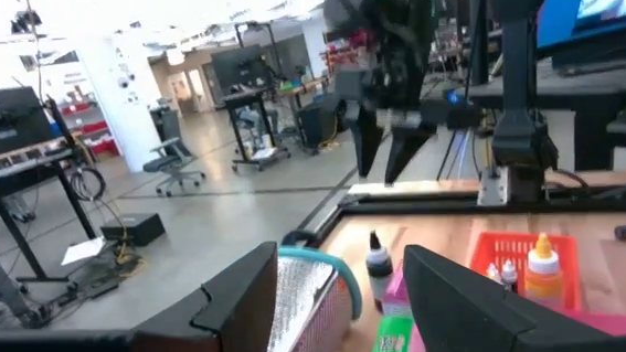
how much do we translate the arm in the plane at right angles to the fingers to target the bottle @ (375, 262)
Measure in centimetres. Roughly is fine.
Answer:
right: 8 centimetres, down: 19 centimetres
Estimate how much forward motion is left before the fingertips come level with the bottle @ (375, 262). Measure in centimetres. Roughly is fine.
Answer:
about 31 centimetres
